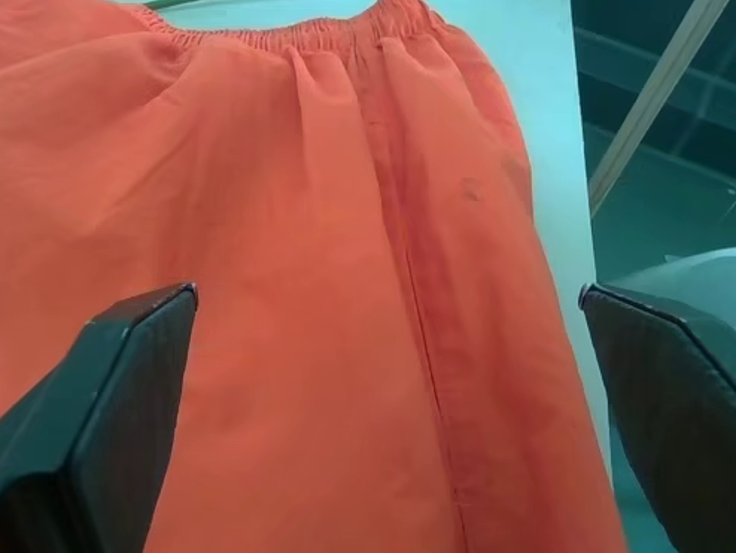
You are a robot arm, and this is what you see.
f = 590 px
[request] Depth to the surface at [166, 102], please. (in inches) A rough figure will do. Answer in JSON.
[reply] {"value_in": 8}
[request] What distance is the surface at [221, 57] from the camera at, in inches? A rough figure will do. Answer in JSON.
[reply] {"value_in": 9}
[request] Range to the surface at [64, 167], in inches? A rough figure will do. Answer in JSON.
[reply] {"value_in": 7}
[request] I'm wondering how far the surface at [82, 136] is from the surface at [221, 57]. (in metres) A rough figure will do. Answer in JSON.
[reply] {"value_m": 0.07}
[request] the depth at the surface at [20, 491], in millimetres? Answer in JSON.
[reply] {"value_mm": 56}
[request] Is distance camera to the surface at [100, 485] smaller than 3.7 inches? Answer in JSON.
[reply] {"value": true}
